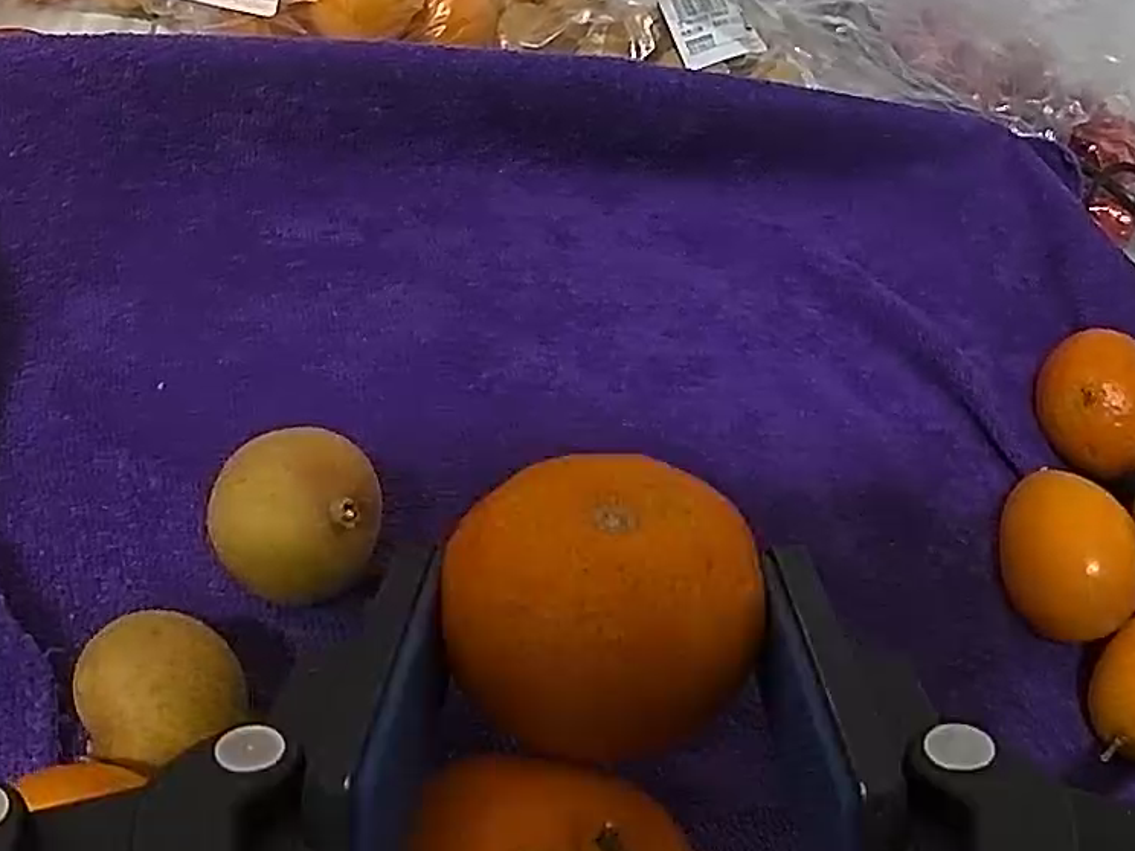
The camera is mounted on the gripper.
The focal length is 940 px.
(1) Scanning this image right to left, as in Arabic, would you reach the smaller orange located at column 1071, row 549 before or after the centre?
Solution: before
(2) If the camera's view of one object were obstructed by the other after lining them up, which would be getting obstructed, the smaller orange located at column 1071, row 549 or the large orange located at column 604, row 583?
Solution: the smaller orange
(3) Which would a tape measure from the camera show a smaller reading for, the smaller orange located at column 1071, row 549 or the large orange located at column 604, row 583?
Solution: the large orange
(4) Does the smaller orange located at column 1071, row 549 appear somewhere other than left of the photo's centre?
Solution: yes
